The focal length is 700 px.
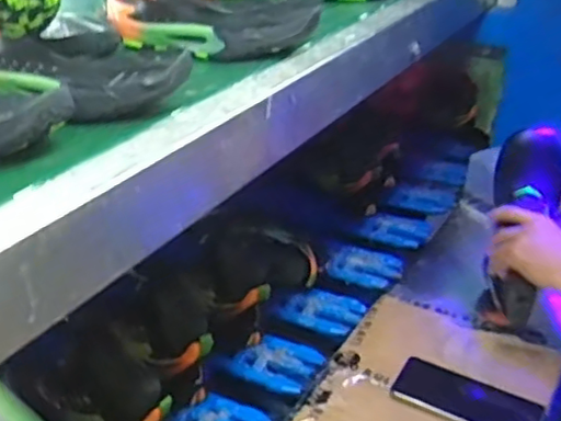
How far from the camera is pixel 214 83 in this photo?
66.5 cm

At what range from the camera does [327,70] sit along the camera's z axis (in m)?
0.76

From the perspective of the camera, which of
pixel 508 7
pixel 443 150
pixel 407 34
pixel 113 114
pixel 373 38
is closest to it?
pixel 113 114

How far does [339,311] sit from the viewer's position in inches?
40.34

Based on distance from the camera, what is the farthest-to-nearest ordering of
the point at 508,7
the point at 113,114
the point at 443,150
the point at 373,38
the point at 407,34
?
the point at 443,150
the point at 508,7
the point at 407,34
the point at 373,38
the point at 113,114

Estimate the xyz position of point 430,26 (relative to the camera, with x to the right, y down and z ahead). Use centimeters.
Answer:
(21.1, -26.2, 103.8)

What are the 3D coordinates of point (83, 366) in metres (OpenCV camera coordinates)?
(-0.227, 0.181, 0.789)

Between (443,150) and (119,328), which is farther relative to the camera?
(443,150)

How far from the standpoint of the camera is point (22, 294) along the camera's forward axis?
42.8 cm

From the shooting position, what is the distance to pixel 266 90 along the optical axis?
2.202ft

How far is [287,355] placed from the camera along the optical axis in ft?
3.08

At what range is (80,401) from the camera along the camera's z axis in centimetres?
76.8

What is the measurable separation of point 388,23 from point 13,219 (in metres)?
0.59

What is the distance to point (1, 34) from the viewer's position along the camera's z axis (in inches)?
27.06

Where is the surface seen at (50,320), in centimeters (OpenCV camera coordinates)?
(-15.4, 7.4, 45.7)

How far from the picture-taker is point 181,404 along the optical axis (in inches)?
33.55

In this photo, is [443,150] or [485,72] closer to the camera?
[485,72]

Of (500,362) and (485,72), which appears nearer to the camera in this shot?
(500,362)

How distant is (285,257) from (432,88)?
59.0cm

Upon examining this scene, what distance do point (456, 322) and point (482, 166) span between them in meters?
0.32

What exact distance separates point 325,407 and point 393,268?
38.1cm

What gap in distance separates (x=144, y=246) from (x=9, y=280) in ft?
0.43

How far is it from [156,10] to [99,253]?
1.489 feet
